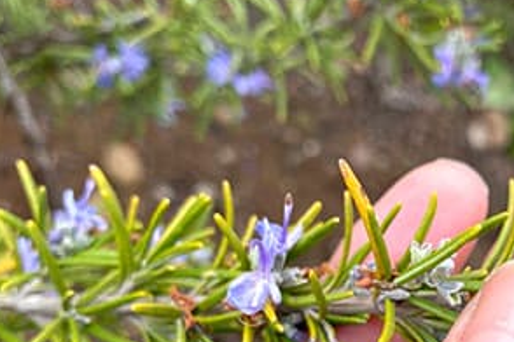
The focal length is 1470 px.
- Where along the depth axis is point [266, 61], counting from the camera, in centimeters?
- 29.1 centimeters.
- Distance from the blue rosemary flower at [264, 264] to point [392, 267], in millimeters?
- 17 millimeters.
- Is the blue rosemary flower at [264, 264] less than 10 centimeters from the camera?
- No.
